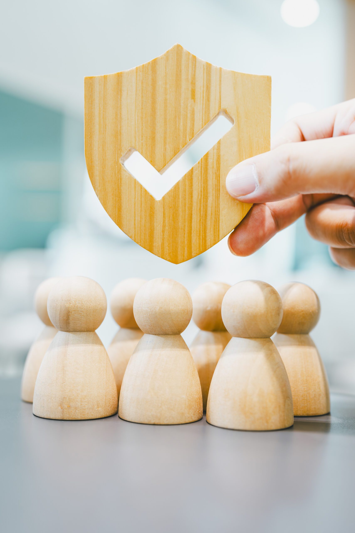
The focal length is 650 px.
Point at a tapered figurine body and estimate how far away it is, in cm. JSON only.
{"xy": [251, 364], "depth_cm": 23.6}
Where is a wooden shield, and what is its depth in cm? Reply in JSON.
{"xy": [161, 135], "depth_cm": 24.9}
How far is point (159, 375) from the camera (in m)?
0.24
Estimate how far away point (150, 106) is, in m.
0.25
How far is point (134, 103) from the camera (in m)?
0.25
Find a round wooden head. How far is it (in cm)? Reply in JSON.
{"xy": [251, 309], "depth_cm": 23.6}
